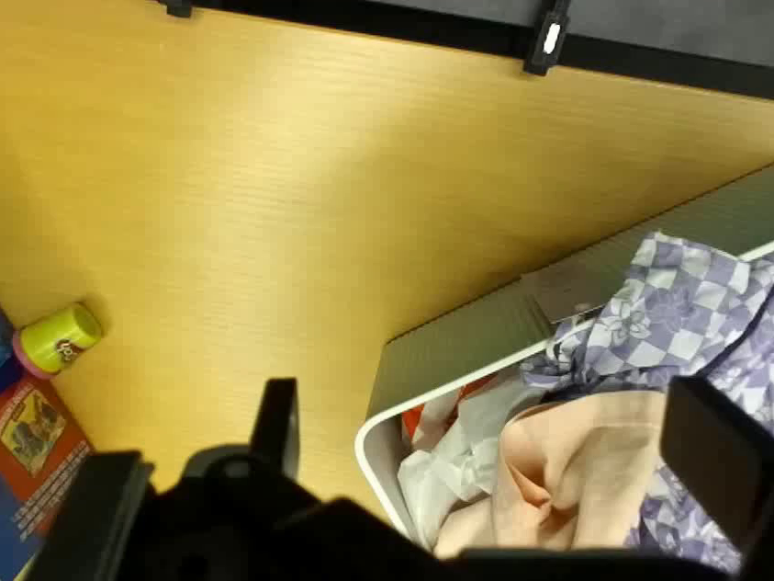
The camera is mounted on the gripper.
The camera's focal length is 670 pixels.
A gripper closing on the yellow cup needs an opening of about 45 mm.
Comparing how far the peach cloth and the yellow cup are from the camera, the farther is the yellow cup.
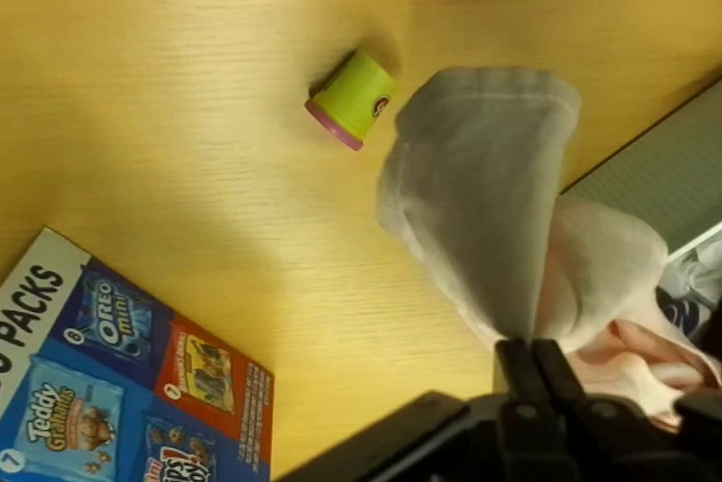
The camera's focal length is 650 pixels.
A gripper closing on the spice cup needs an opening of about 59 mm.
